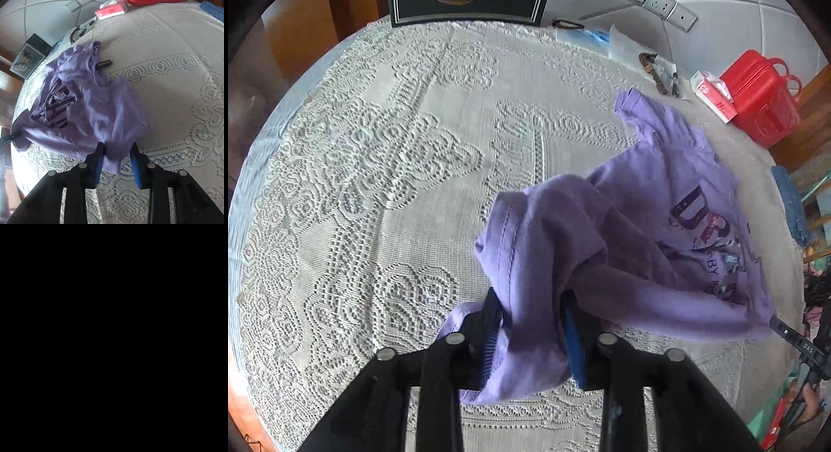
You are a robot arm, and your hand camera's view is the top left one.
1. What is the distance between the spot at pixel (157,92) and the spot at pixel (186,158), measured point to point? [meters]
0.098 m
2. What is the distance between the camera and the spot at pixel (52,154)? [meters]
0.202 m
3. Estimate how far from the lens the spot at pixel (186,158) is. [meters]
0.098 m
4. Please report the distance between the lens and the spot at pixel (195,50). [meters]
0.126 m
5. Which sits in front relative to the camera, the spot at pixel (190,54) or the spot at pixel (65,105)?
the spot at pixel (190,54)
